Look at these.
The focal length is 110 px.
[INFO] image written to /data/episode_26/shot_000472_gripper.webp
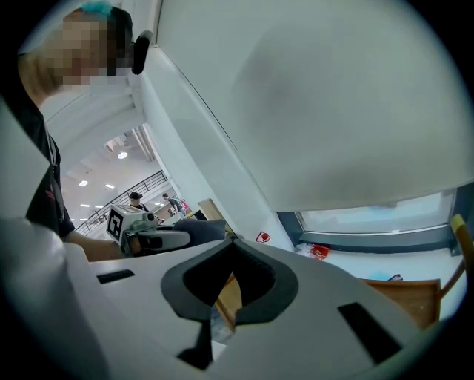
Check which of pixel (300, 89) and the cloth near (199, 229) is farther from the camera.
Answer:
The more distant is pixel (300, 89).
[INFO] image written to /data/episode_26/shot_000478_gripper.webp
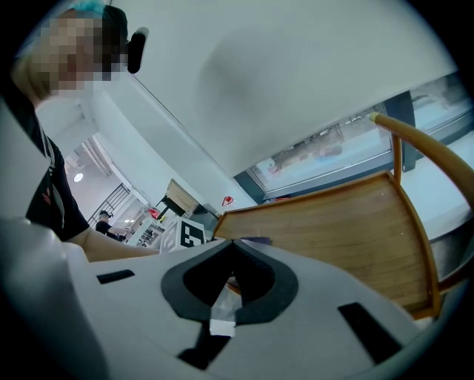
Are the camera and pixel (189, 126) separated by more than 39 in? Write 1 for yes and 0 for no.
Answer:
0
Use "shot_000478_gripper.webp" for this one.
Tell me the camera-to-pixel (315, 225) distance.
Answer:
9.0 in from the camera.
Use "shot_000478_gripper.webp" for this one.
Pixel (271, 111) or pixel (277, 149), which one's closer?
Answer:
The closer one is pixel (271, 111).
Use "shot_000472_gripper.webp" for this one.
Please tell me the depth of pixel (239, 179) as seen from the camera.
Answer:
About 23.4 in.
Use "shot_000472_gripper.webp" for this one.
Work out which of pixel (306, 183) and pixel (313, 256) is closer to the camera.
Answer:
Pixel (306, 183), it seems.
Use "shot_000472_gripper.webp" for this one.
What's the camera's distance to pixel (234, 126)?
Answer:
It's 20.0 in away.
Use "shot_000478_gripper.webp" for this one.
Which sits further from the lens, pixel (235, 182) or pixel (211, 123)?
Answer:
Pixel (235, 182), I'd say.
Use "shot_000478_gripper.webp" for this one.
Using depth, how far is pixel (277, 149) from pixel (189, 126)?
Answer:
Somewhere around 19.6 in.
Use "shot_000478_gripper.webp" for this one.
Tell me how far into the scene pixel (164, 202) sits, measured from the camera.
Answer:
That's 26.3 in.
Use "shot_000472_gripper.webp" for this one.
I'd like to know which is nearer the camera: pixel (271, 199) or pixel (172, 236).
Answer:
Looks like pixel (172, 236).
